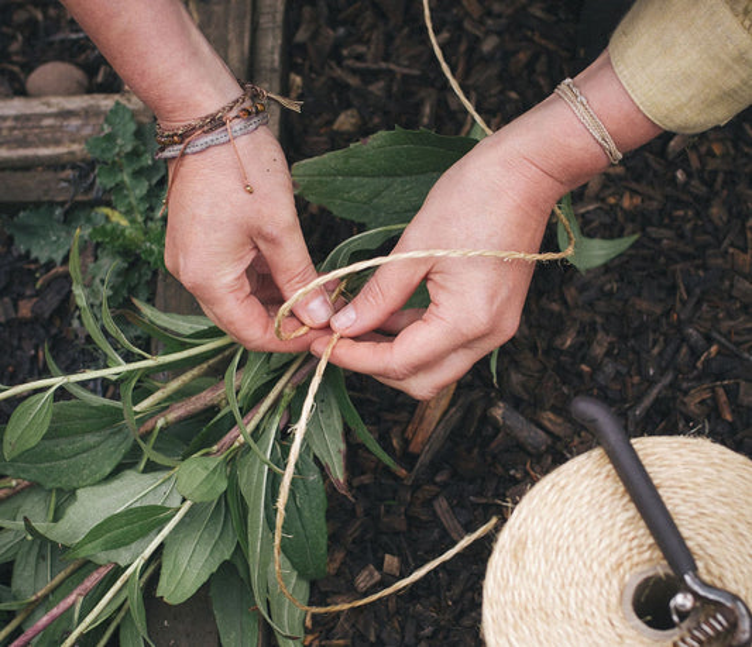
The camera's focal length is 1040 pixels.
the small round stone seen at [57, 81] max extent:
0.045 meters
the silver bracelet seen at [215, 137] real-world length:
0.056 meters
